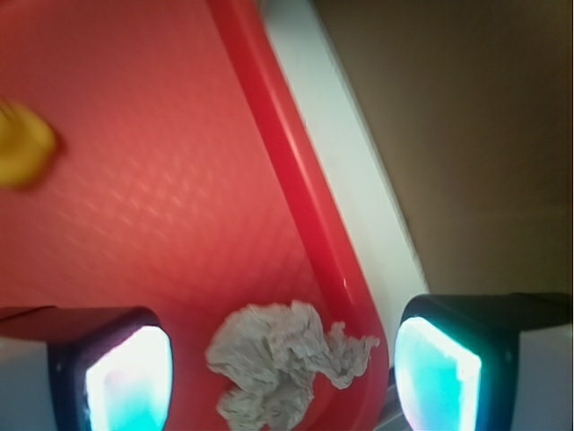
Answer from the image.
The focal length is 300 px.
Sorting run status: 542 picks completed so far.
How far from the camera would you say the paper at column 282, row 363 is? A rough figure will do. About 11 cm.
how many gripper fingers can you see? Two
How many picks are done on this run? 542 picks
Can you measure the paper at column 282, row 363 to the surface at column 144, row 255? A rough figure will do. About 7 cm.
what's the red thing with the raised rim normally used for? Holding or carrying items
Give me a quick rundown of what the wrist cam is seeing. A red tray with a raised rim fills the left and middle of the view, with a crumpled whitish wad in it near the bottom and a small yellow object at the left edge. Two gripper fingers with glowing cyan-white pads come in from the bottom corners. Outside the rim there's a white strip and a plain brown surface.
